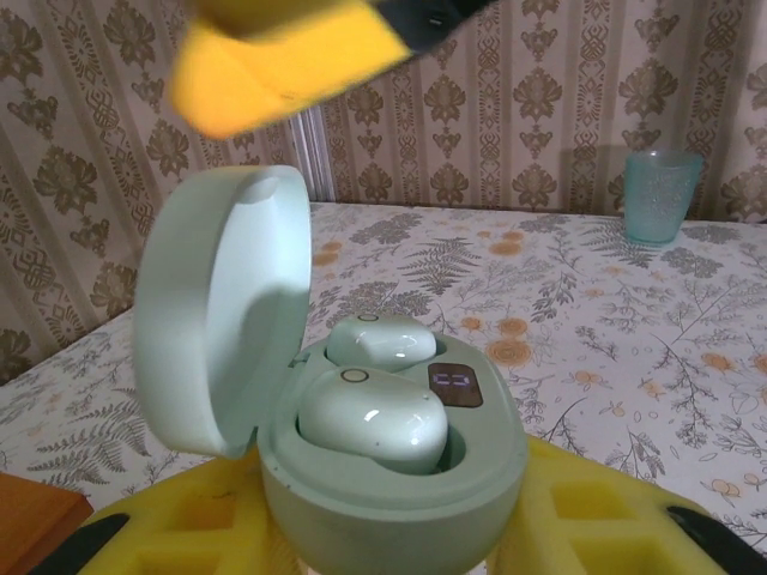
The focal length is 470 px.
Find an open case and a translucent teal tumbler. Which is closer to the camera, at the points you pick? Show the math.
Open case: pixel (396, 474), depth ≈ 5.5 cm
Translucent teal tumbler: pixel (662, 194), depth ≈ 52.3 cm
Compare the depths: 5.5 < 52.3
Closer to the camera: open case
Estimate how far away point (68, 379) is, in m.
0.45
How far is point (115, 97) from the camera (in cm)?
54.1
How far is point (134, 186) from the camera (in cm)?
57.4
